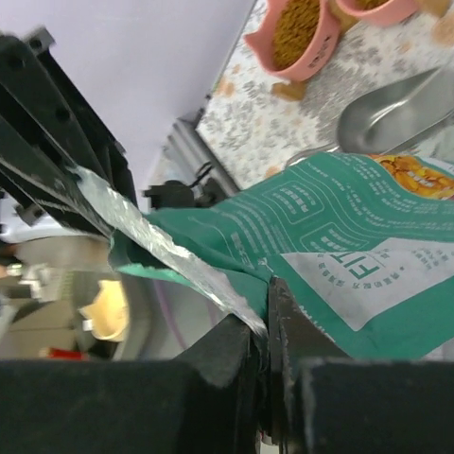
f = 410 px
Q: Lateral shift needed to align the end effector with the metal scoop?
A: Right by 5.5 in.
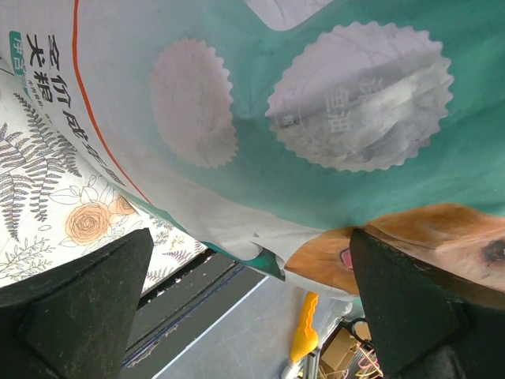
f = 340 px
Q: Lateral shift needed to align the end effector with the bag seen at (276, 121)?
A: Right by 0.3 in.
